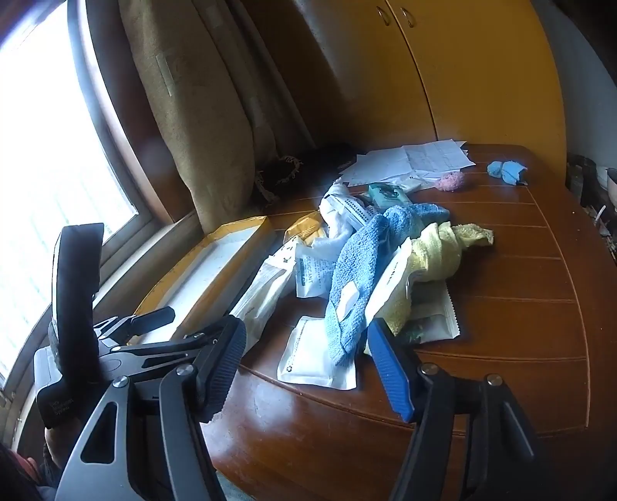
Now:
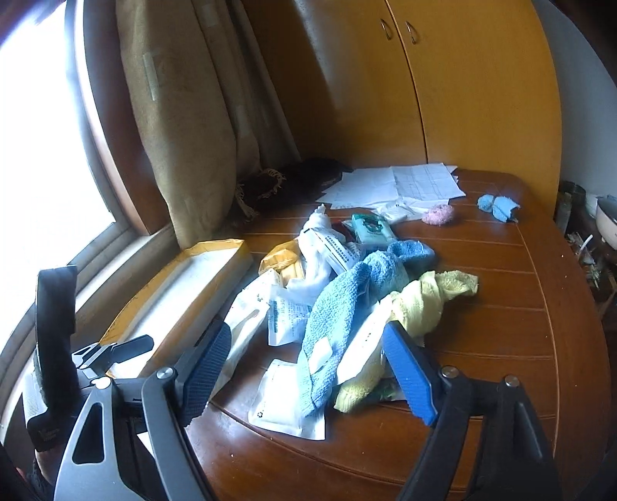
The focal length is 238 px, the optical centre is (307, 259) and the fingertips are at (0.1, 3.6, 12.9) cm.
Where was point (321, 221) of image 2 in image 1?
[340, 189]
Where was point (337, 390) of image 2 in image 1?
[366, 335]
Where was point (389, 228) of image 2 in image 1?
[404, 195]
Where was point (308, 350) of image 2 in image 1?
[335, 299]
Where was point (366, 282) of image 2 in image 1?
[386, 231]
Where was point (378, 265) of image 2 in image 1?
[396, 216]
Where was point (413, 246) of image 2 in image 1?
[429, 207]
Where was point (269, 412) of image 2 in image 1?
[298, 365]
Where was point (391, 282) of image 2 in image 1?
[410, 230]
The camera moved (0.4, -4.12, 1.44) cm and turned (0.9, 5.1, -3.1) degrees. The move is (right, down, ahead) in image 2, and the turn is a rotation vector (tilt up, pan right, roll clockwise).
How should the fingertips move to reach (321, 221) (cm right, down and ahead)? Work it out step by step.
Same point in image 1: (340, 189)
Lens distortion: too large to triangulate
Depth ≈ 31.8 cm
Right of the camera = (x − centre x) × depth / focal length = (321 − 307) × 31.8 / 238 = 1.9 cm
Down from the camera = (y − centre y) × depth / focal length = (221 − 259) × 31.8 / 238 = -5.1 cm
From the fingertips = (right, down, depth) − fingertips = (1.9, -5.1, 31.8) − (0.1, 3.6, 12.9) = (1.8, -8.7, 18.9) cm
Is that point where the fingertips would close? no
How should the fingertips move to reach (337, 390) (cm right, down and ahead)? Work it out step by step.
Same point in image 1: (366, 335)
Lens distortion: too large to triangulate
Depth ≈ 17.3 cm
Right of the camera ≈ 2.5 cm
Down from the camera ≈ 10.9 cm
From the fingertips = (right, down, depth) − fingertips = (2.5, 10.9, 17.3) − (0.1, 3.6, 12.9) = (2.4, 7.3, 4.4) cm
Is that point where the fingertips would close? no
